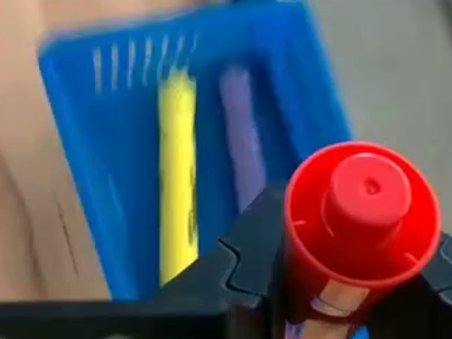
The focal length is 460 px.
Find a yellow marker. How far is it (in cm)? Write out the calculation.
Location: (177, 178)
Opposite edges: (158, 178), (195, 178)
Apparent size = 195 - 158 = 37 px
Physical size ≈ 1.7 cm
Depth = focal length × physical size / apparent size = 460 × 1.7 / 37 = 21.1 cm
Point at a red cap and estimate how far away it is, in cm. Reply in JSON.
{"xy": [328, 300], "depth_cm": 7.1}
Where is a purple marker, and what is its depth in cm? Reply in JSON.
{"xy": [241, 137], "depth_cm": 23.0}
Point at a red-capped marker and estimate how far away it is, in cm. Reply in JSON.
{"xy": [363, 215], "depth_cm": 6.1}
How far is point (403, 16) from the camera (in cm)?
121.9
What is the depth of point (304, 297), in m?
0.074
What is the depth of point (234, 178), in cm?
23.2
